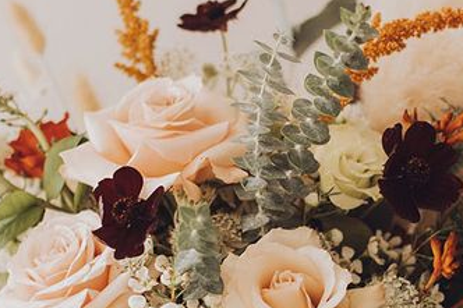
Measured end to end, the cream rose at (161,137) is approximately 7 centimetres.
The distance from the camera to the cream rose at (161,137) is 58 centimetres.
